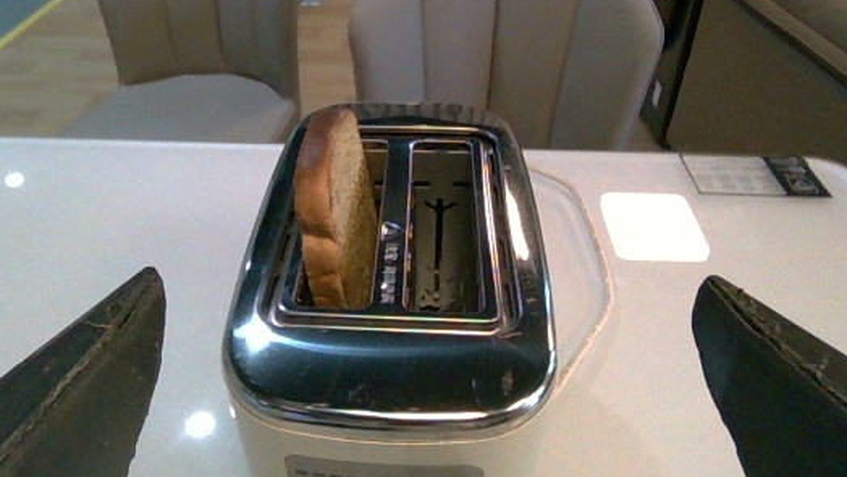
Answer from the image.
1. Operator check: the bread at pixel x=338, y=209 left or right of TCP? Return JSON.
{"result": "left"}
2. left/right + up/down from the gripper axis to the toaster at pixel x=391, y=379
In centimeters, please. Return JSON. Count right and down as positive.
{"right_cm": -0.1, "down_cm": 14.6}
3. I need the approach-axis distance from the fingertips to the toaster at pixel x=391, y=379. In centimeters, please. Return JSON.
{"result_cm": 10.8}
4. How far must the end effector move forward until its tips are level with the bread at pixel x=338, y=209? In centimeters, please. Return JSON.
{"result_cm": 19.8}
